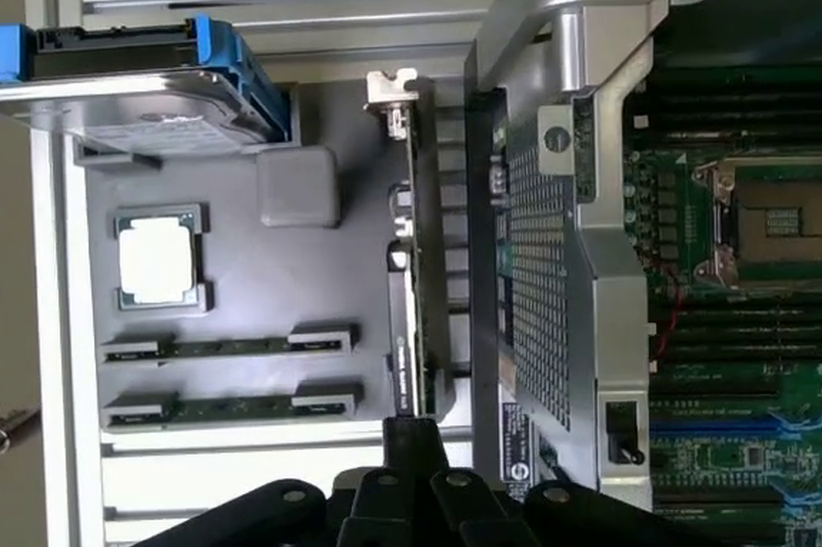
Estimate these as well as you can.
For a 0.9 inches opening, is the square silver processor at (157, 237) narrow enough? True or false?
false

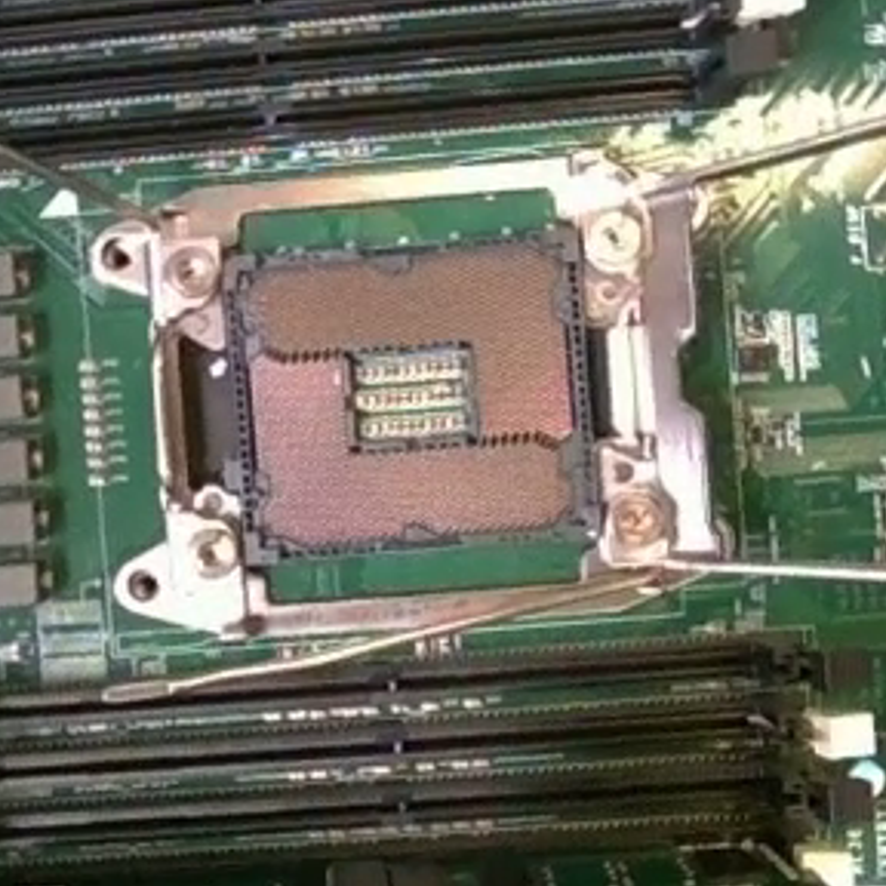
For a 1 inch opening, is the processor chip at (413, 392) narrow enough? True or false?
false

